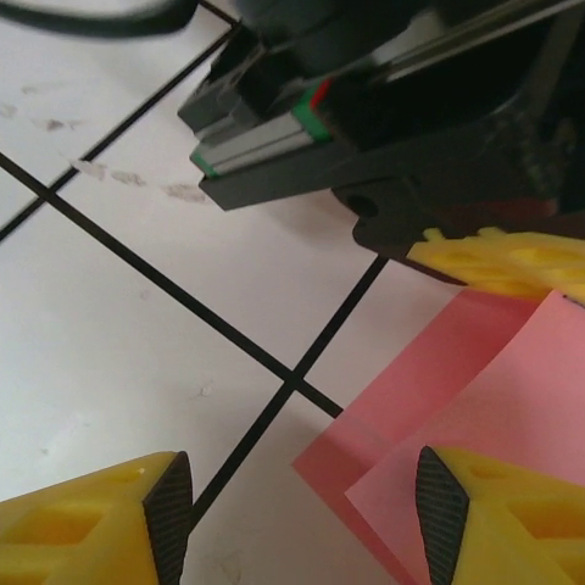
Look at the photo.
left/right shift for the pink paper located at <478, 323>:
5.8 centimeters right
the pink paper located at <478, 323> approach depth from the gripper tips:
7.0 centimeters
